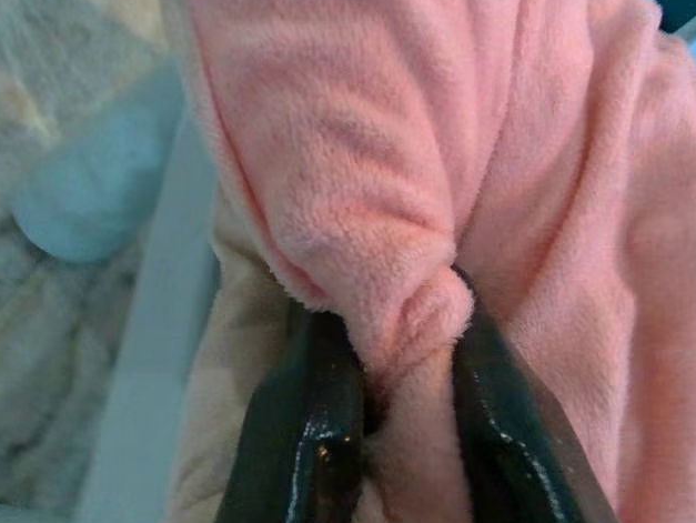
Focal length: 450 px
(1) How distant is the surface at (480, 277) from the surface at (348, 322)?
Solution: I get 3.7 cm.
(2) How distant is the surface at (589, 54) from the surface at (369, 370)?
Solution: I get 8.7 cm.
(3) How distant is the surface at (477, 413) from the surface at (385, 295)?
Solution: I get 2.0 cm.
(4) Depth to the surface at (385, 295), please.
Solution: It's roughly 6.2 cm from the lens.
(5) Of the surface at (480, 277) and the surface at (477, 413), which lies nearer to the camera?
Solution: That's the surface at (477, 413).
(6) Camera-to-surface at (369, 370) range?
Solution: Roughly 6.5 cm.
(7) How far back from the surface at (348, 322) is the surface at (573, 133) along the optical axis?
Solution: 2.7 cm behind.
